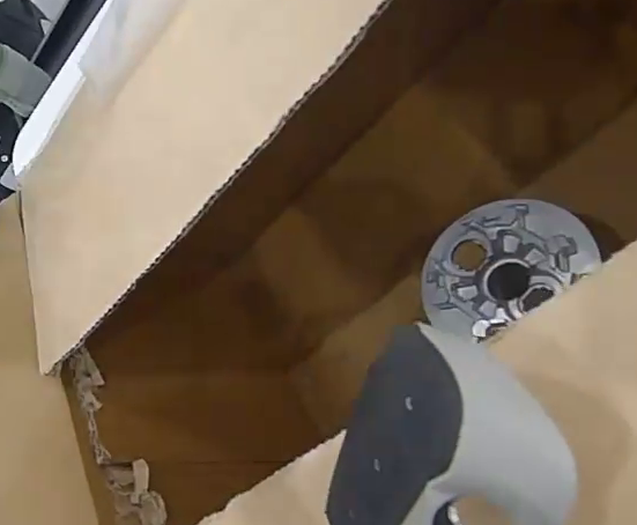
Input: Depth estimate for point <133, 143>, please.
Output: The camera is 203 mm from point <133, 143>.
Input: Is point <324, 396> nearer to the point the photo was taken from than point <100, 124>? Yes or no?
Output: no
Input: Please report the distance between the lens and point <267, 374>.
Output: Maybe 312 mm.
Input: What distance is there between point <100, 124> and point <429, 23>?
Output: Straight line: 177 mm.
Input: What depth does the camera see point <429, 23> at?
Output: 306 mm or so.
